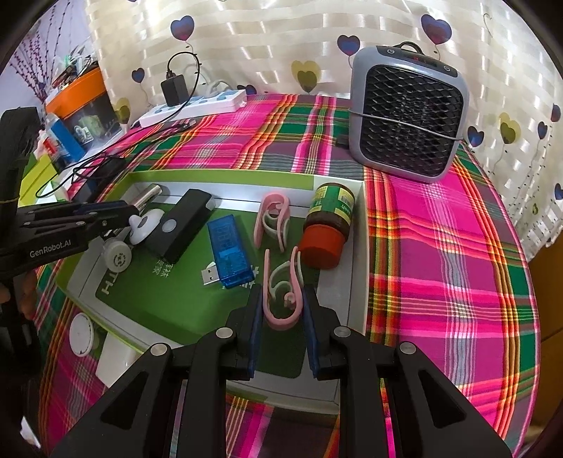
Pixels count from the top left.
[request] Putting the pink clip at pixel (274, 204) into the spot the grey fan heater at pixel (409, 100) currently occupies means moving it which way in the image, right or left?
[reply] Right.
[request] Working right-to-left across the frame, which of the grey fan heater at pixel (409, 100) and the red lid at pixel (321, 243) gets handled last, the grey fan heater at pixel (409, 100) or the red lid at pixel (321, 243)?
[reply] The red lid.
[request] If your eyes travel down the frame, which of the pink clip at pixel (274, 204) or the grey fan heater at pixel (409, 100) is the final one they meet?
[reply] The pink clip.
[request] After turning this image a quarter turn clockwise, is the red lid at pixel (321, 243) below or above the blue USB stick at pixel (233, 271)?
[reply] Below.
